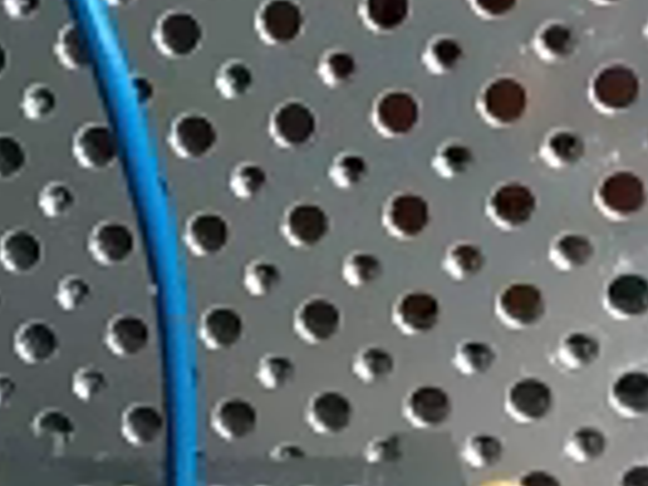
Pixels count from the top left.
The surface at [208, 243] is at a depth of 30.1 cm.
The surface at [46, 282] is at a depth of 30.3 cm.
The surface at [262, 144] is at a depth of 29.0 cm.
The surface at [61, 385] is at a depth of 30.9 cm.
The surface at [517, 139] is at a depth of 28.5 cm.
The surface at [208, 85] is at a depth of 28.9 cm.
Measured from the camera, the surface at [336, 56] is 28.9 cm away.
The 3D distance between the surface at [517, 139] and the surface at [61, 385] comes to 10.7 cm.
